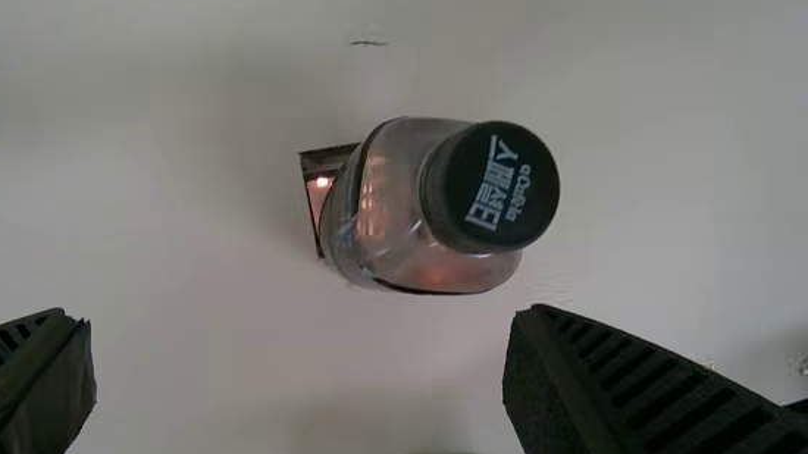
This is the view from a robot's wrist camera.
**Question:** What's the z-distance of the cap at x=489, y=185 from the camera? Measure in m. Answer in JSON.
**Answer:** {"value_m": 0.169}

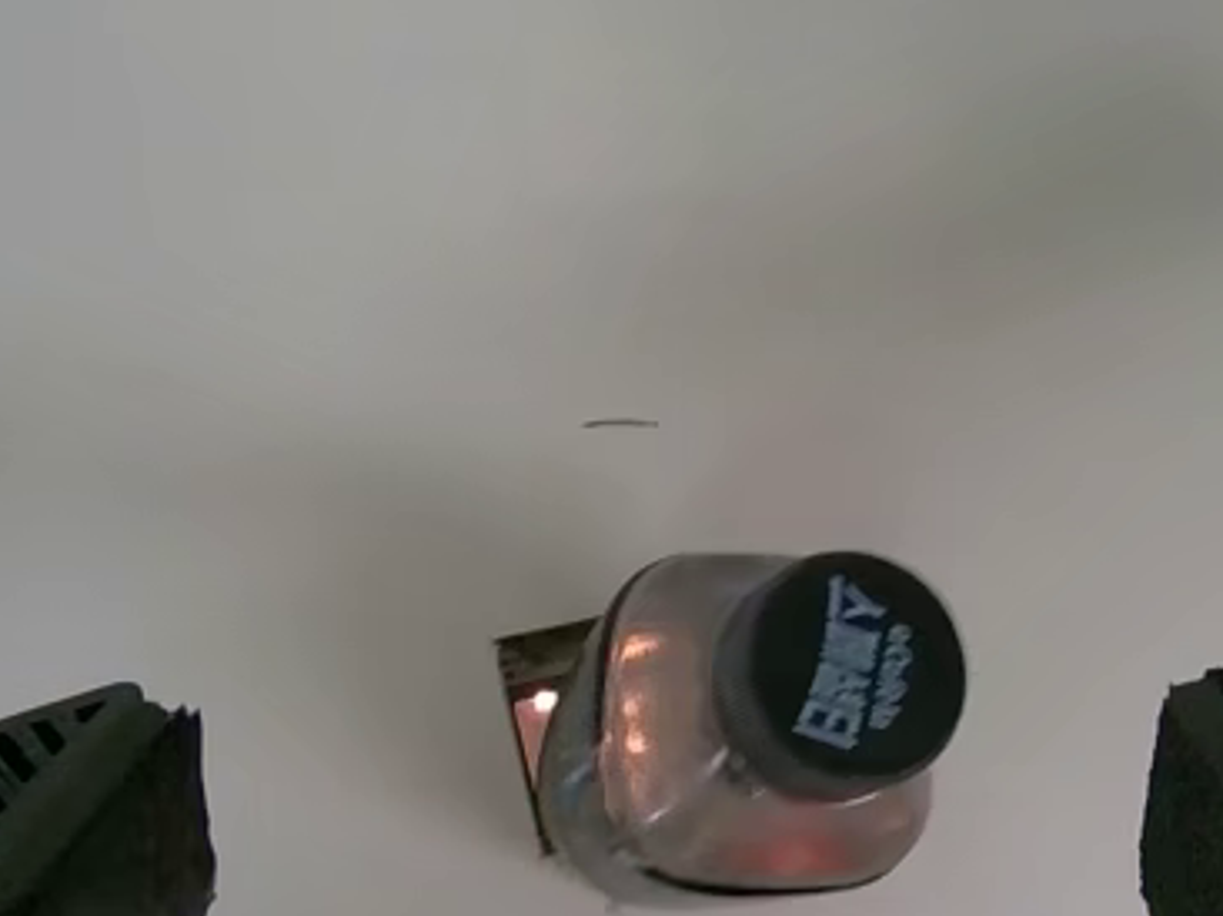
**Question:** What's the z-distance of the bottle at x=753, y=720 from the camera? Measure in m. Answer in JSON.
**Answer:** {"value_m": 0.203}

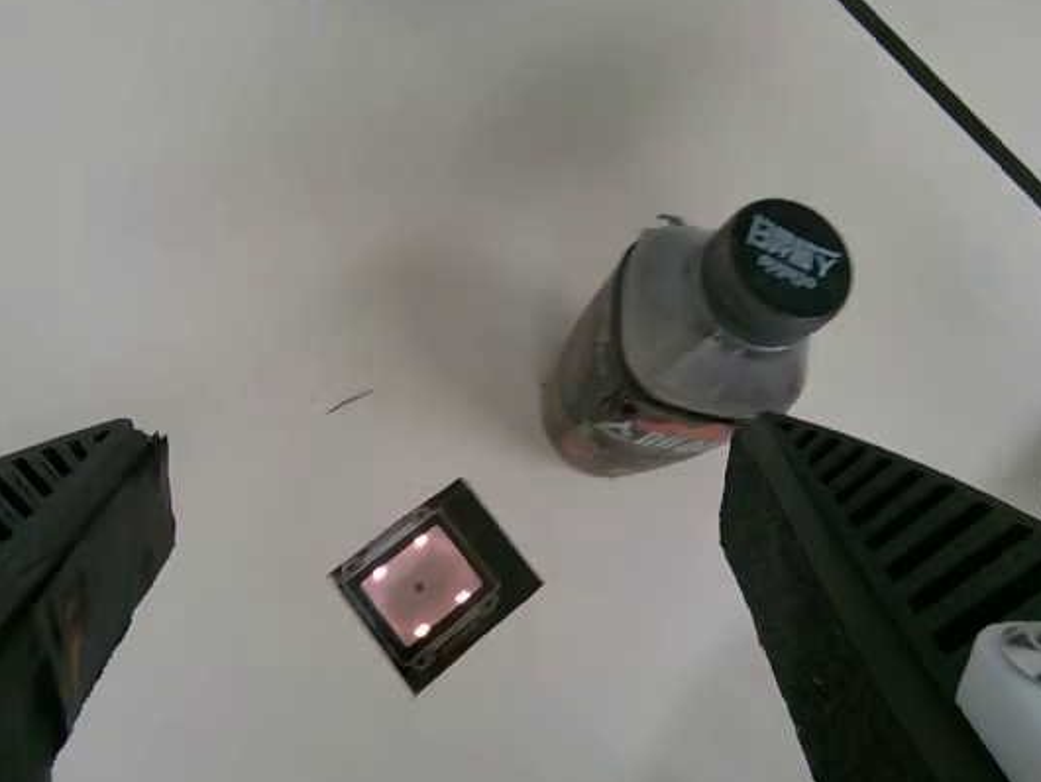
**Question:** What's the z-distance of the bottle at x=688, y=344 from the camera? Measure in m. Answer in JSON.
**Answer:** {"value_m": 0.235}

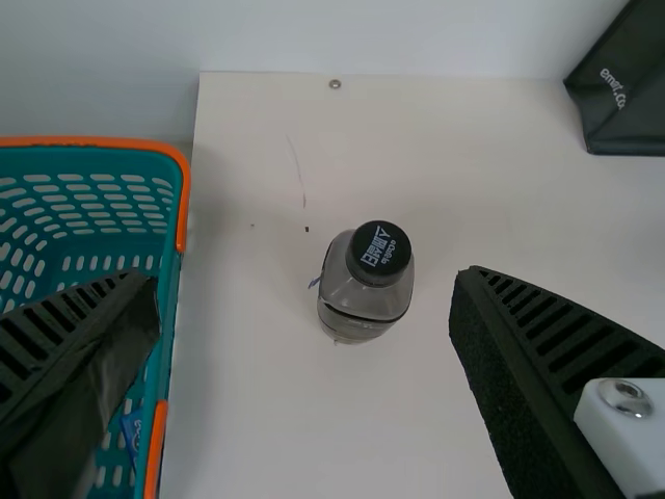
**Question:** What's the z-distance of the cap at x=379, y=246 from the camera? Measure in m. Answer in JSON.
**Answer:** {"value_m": 0.251}

